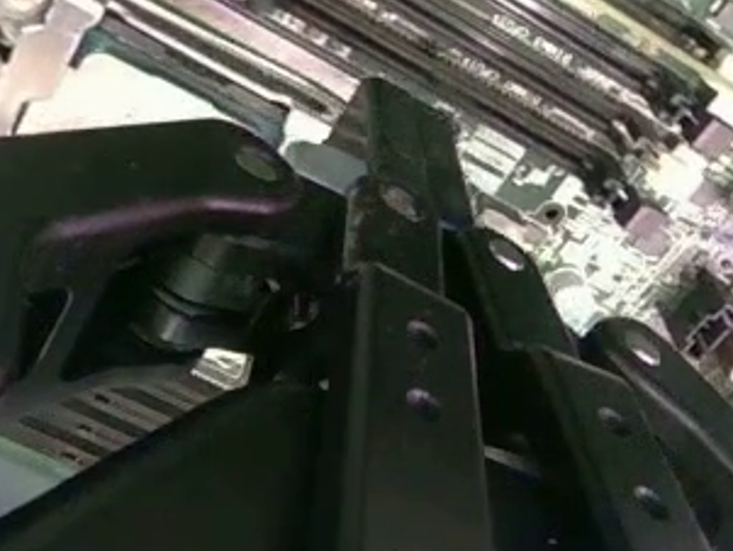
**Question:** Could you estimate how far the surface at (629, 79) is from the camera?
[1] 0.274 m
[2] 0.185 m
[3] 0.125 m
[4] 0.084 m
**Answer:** 2

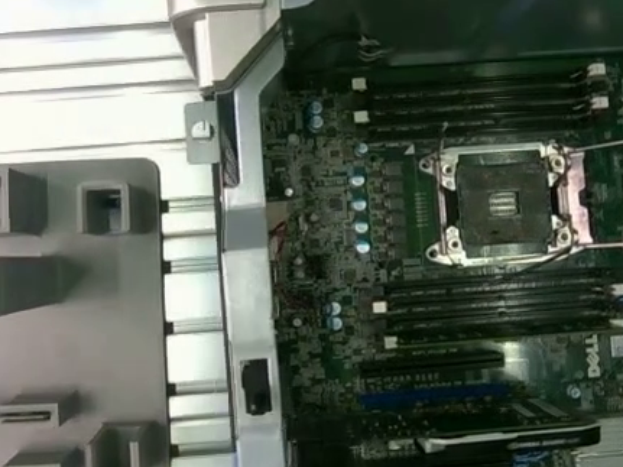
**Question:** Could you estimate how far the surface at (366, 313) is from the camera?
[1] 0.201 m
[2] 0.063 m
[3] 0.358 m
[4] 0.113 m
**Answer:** 3

